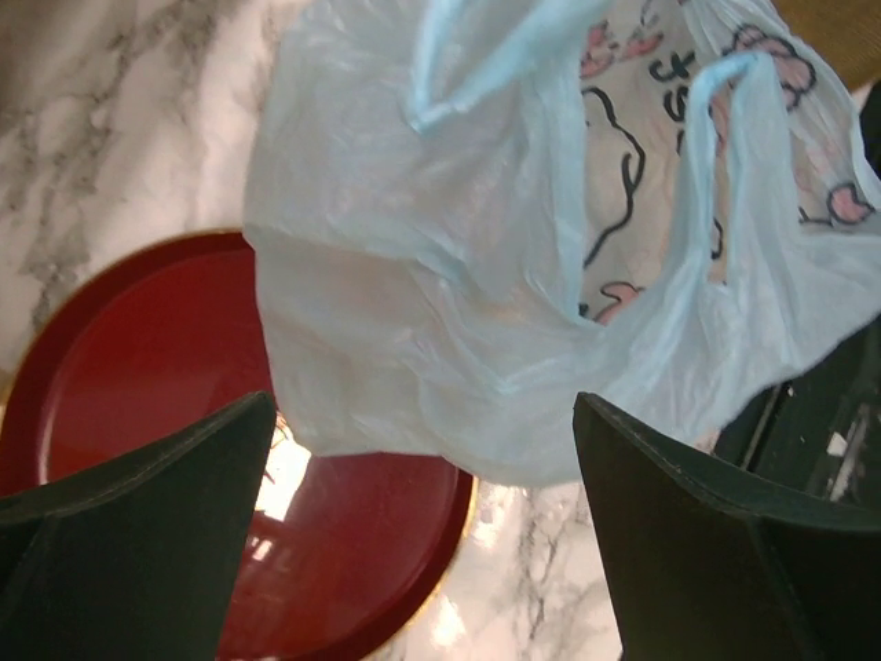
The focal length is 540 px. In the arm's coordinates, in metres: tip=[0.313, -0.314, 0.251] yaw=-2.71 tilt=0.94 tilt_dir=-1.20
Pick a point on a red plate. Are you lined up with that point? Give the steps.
Red plate: at (157, 343)
Going straight down, the gripper lands at: (414, 393)
Gap right in the picture ≈ -0.170 m
Gap up in the picture ≈ 0.028 m
Picture right, in the arm's axes = (cos(yaw), sin(yaw)) = (cos(-2.71), sin(-2.71)) = (-0.908, -0.418)
Picture up, in the arm's axes = (-sin(yaw), cos(yaw)) = (0.418, -0.908)
Move = gap right × picture right + gap up × picture up = -0.170 × (-0.908, -0.418) + 0.028 × (0.418, -0.908) = (0.166, 0.046) m
Goal = tip + move = (0.313, -0.314) + (0.166, 0.046) = (0.479, -0.268) m
Distance to move = √(0.166² + 0.046²) = 0.172 m
Lined up (within 0.02 m)? 0.172 ≥ 0.02, so no
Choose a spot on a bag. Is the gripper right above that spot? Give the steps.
Bag: at (497, 227)
Going straight down, the gripper lands at: (414, 393)
Gap right in the picture ≈ 0.031 m
Gap up in the picture ≈ 0.063 m
Picture right, in the arm's axes = (cos(yaw), sin(yaw)) = (cos(-2.71), sin(-2.71)) = (-0.908, -0.418)
Picture up, in the arm's axes = (-sin(yaw), cos(yaw)) = (0.418, -0.908)
Move = gap right × picture right + gap up × picture up = 0.031 × (-0.908, -0.418) + 0.063 × (0.418, -0.908) = (-0.002, -0.070) m
Goal = tip + move = (0.313, -0.314) + (-0.002, -0.070) = (0.311, -0.384) m
Distance to move = √((-0.002)² + (-0.070)²) = 0.070 m
Lined up (within 0.02 m)? 0.070 ≥ 0.02, so no
